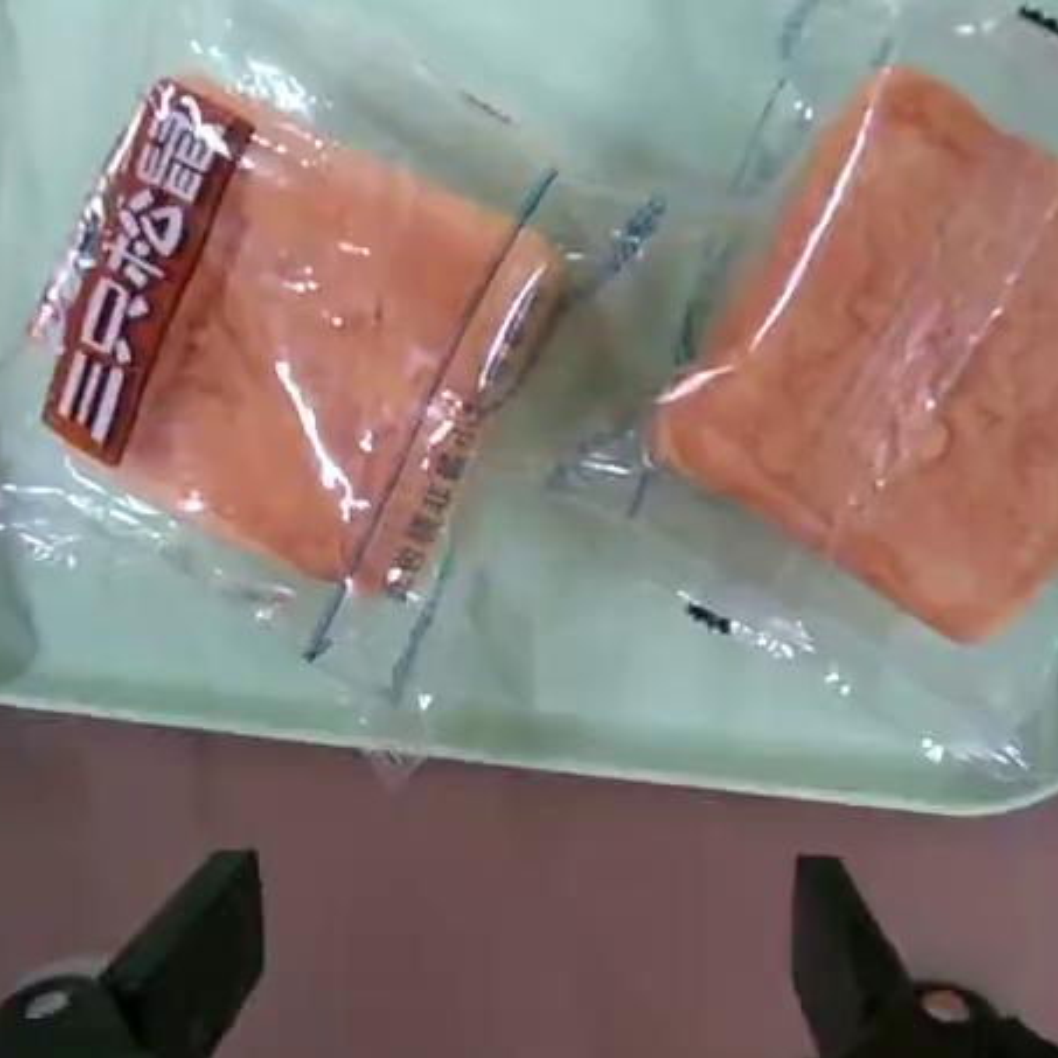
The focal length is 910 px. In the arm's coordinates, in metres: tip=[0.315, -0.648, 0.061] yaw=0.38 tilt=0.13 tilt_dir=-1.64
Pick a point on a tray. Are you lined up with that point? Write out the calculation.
Tray: pixel (122, 643)
Spot straight below the gripper: (561, 735)
Gap right in the picture ≈ -0.107 m
Gap up in the picture ≈ 0.019 m
Picture right, in the arm's axes = (cos(yaw), sin(yaw)) = (cos(0.38), sin(0.38)) = (0.929, 0.371)
Picture up, in the arm's axes = (-sin(yaw), cos(yaw)) = (-0.371, 0.929)
Move = gap right · picture right + gap up · picture up = -0.107 · (0.929, 0.371) + 0.019 · (-0.371, 0.929) = (-0.106, -0.022) m
New position = tip + move = (0.315, -0.648) + (-0.106, -0.022) = (0.209, -0.670) m
Length of the move = √((-0.106)² + (-0.022)²) = 0.108 m
Lined up (within 0.02 m)? 0.108 ≥ 0.02, so no
